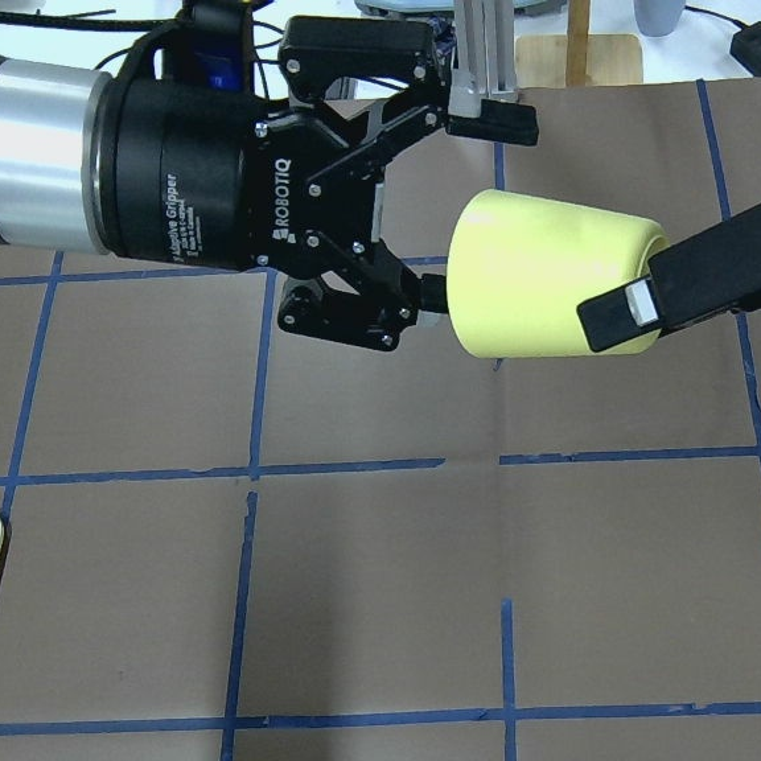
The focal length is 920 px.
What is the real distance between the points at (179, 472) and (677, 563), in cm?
48.4
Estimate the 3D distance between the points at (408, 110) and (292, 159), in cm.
5.4
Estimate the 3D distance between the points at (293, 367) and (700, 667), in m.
0.492
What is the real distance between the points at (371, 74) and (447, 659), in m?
0.553
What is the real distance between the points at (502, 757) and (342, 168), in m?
0.541
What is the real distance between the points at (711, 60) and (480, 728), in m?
0.899
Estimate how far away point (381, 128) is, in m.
0.367
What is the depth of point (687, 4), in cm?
119.2
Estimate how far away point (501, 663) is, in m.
0.802
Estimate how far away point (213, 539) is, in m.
0.868
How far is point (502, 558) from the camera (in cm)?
84.1
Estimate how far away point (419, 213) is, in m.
1.010
